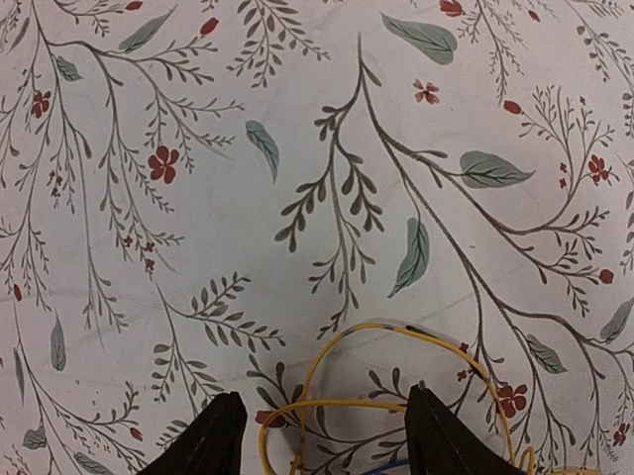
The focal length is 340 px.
Input: Between point (493, 431) and point (217, 442), which is further from where the shot was taken?
Output: point (493, 431)
Input: How distant is point (541, 290) from point (227, 120)? (Unit: inches) Number only.
Output: 5.3
Input: Estimate depth: point (75, 40). (Unit: inches) Number only.
Output: 4.7
Input: Point (227, 120) closer than 6 inches to the lens? (Y/N)
Output: Y
Input: How far is point (92, 318) to point (524, 368)? (Unit: inches) Number only.
Output: 6.8
